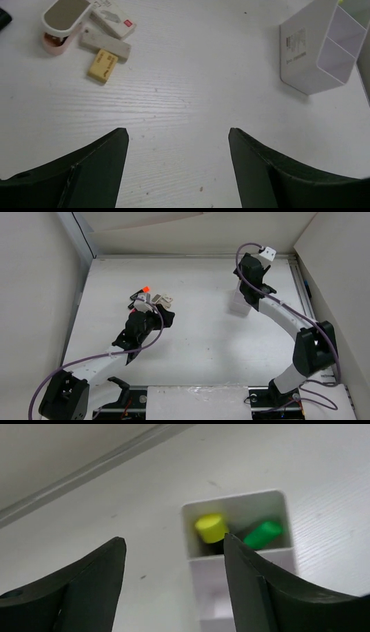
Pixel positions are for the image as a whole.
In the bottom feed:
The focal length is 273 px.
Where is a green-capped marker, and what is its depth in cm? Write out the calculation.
Position in the image: (263, 534)
Edges: (257, 527), (269, 543)
Size in pixels = √((269 − 257)² + (543 − 527)²) = 20 px
True size ≈ 2.0 cm
Depth = focal length × true size ÷ size in pixels = 273 × 2.0 ÷ 20 = 27.3 cm
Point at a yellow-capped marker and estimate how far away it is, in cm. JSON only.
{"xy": [210, 527], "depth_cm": 26.6}
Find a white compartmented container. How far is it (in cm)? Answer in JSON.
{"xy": [209, 584], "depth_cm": 30.4}
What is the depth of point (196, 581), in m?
0.263
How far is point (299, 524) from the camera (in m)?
0.348
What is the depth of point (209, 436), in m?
0.443
